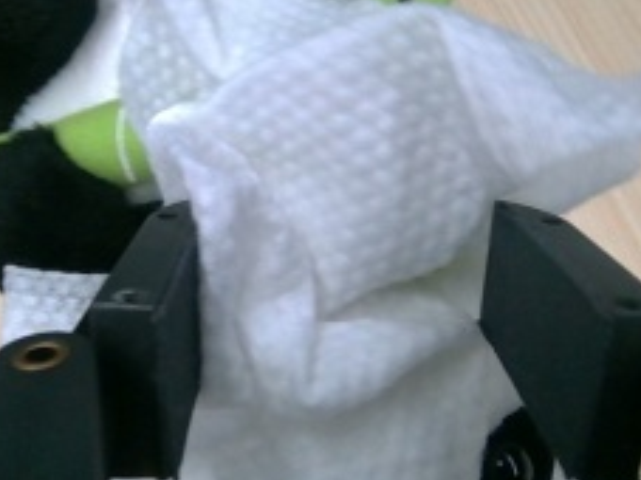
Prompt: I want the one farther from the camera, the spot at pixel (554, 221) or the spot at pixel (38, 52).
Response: the spot at pixel (38, 52)

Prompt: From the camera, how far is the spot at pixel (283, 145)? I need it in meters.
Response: 0.095m

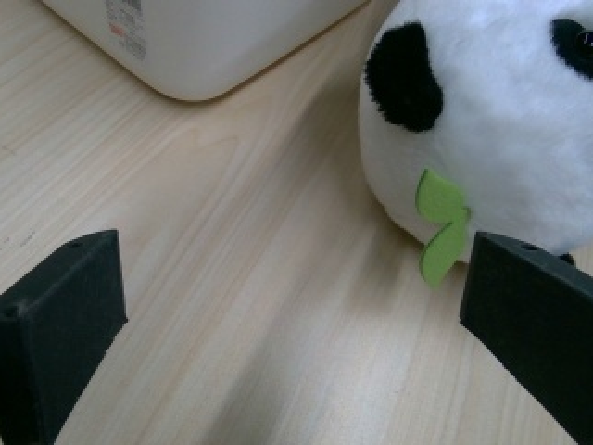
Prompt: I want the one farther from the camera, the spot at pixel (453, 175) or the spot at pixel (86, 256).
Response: the spot at pixel (453, 175)

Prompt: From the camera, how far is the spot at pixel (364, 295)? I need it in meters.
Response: 0.198m

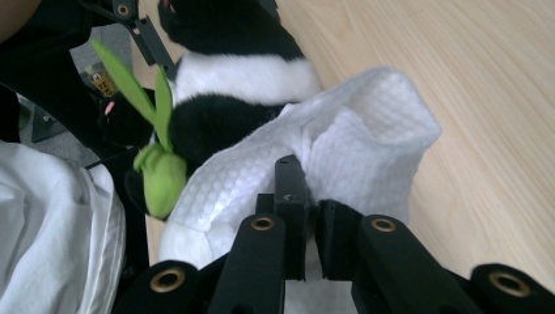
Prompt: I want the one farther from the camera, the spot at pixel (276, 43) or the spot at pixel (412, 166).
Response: the spot at pixel (276, 43)

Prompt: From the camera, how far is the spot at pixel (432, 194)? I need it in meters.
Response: 0.223m

